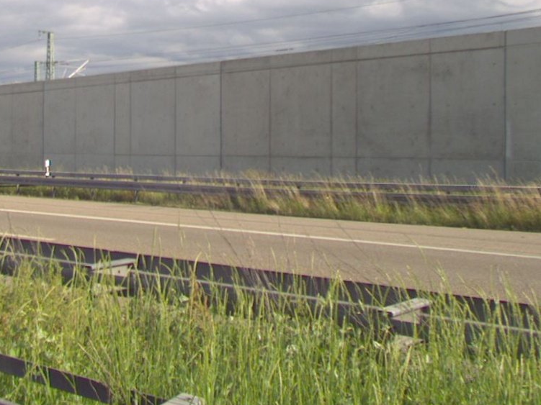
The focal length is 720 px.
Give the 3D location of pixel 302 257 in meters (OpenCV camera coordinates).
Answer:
(0.41, 0.77, 11.02)

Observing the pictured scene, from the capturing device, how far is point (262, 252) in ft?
37.7

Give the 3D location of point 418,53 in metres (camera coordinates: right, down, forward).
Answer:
(4.68, -4.74, 24.79)

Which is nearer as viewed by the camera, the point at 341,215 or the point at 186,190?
the point at 341,215

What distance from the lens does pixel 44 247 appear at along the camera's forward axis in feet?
36.0

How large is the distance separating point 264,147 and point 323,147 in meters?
2.39

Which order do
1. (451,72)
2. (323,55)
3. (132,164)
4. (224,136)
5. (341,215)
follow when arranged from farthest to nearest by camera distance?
(132,164), (224,136), (323,55), (451,72), (341,215)

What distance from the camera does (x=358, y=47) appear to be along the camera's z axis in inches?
1012

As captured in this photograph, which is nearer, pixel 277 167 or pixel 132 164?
pixel 277 167

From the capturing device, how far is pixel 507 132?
2377 cm

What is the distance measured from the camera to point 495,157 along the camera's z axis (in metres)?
24.0

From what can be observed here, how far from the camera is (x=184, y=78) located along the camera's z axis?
29.1 meters

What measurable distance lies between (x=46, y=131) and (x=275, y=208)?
54.9 ft

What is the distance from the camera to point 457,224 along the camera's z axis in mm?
18162

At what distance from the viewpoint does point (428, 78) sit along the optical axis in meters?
24.7

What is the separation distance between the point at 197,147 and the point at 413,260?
1860 centimetres

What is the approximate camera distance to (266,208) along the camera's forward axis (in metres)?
20.7

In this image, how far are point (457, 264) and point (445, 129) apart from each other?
14110 mm

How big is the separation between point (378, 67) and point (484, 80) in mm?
3277

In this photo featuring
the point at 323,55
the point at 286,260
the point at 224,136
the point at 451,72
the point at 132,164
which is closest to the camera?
the point at 286,260

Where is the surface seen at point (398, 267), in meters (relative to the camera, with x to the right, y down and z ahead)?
(1.61, 0.82, 10.34)

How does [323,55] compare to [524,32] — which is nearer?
[524,32]

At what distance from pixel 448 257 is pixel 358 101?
14621 mm
